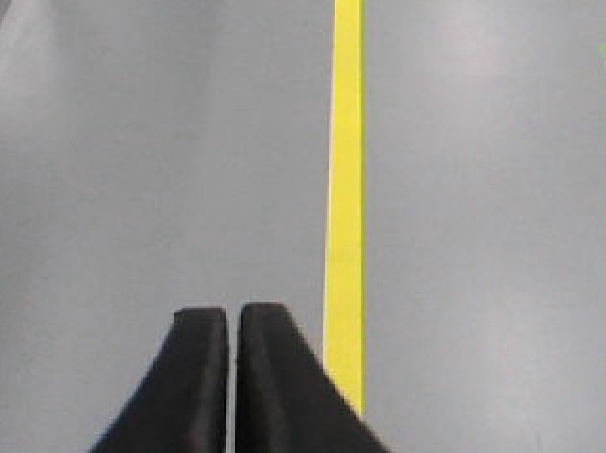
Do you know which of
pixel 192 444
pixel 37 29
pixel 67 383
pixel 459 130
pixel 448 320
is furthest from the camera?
pixel 37 29

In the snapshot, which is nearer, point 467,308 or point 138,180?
point 467,308

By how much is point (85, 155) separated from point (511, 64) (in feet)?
2.696

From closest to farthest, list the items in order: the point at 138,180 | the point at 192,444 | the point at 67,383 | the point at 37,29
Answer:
the point at 192,444, the point at 67,383, the point at 138,180, the point at 37,29

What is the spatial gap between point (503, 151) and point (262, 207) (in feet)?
1.424

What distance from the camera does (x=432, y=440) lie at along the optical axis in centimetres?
125.4

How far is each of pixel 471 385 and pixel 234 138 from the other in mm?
586

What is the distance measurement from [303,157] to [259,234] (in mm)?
194

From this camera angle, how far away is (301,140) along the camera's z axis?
64.37 inches

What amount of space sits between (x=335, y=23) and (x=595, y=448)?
968 mm

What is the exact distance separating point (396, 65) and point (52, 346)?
85.3cm

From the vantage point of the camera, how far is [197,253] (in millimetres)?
1443

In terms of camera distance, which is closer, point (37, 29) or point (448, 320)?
point (448, 320)

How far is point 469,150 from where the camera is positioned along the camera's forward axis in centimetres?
163.9

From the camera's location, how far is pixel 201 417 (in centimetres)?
9.0

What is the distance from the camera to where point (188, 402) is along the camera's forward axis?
3.63 inches

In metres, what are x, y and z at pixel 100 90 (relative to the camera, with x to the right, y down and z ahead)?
(-0.372, -0.249, 1.703)

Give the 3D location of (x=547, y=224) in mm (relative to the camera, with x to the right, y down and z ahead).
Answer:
(382, -5, 1530)

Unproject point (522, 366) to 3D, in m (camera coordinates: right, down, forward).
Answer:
(0.297, 0.187, 1.343)

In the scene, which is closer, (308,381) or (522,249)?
(308,381)

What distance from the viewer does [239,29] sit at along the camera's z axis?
1851 mm

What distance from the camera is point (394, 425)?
126.5cm

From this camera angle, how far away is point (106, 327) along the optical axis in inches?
52.78
